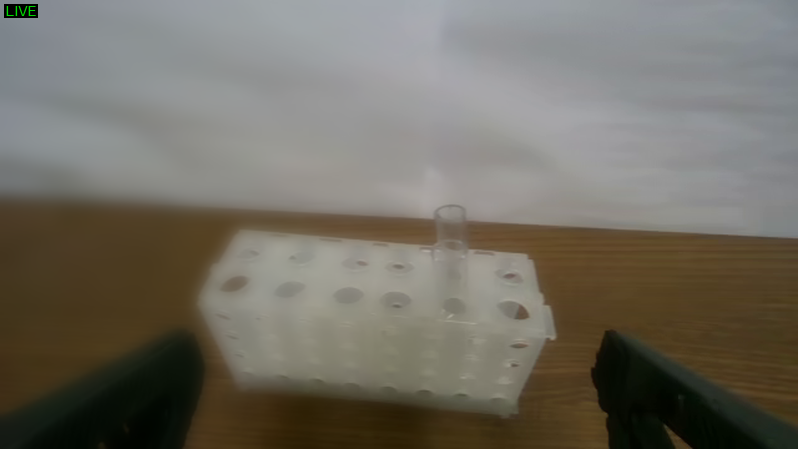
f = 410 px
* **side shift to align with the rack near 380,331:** left 0.4 in
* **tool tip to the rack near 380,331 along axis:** 3.7 in
